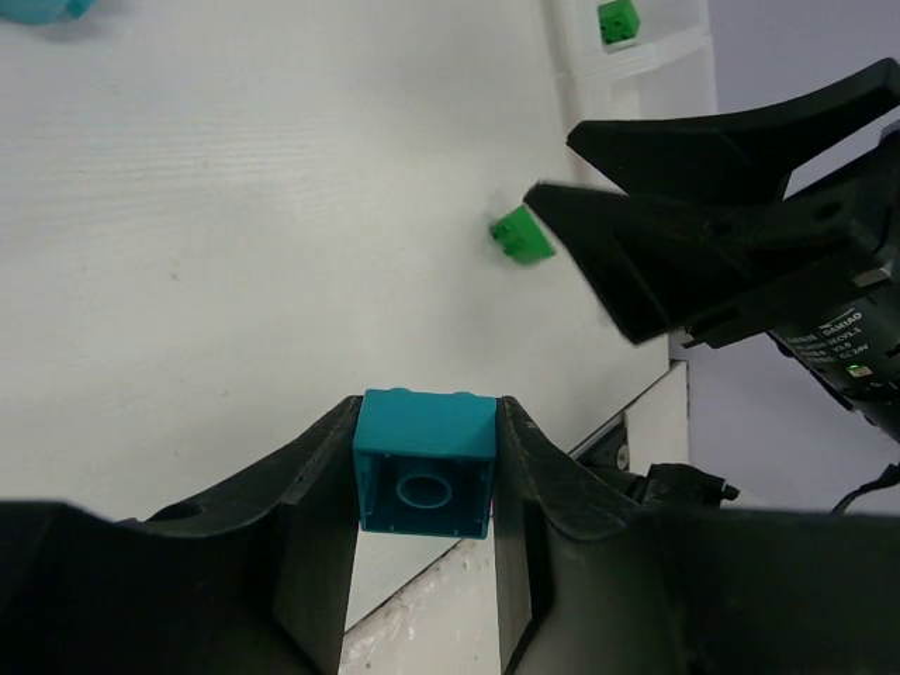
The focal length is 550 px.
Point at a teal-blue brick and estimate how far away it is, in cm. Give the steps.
Location: (422, 471)
Edges: (419, 535), (428, 394)
Span in pixels = sqrt((428 - 419)^2 + (535 - 394)^2) = 141 px
Real span: about 3.5 cm
Depth = focal length * real span / span in pixels = 550 * 3.5 / 141 = 13.7 cm
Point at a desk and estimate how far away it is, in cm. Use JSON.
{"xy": [211, 281], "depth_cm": 28.8}
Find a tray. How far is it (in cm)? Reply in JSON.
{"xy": [584, 73], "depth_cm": 46.6}
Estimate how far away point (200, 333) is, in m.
0.287
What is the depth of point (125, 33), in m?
0.249
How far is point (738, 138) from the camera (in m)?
0.218
